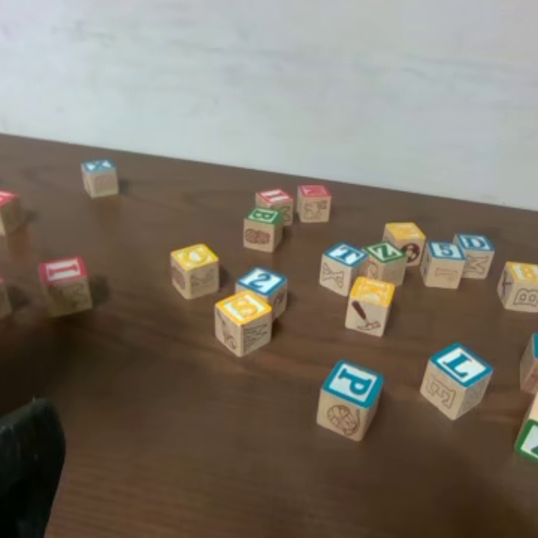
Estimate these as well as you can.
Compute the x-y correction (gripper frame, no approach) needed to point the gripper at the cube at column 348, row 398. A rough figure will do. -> right: 3 centimeters, then down: 11 centimeters
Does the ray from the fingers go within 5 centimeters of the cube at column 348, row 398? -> no
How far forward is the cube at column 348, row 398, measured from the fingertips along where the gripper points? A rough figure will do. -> about 15 centimeters
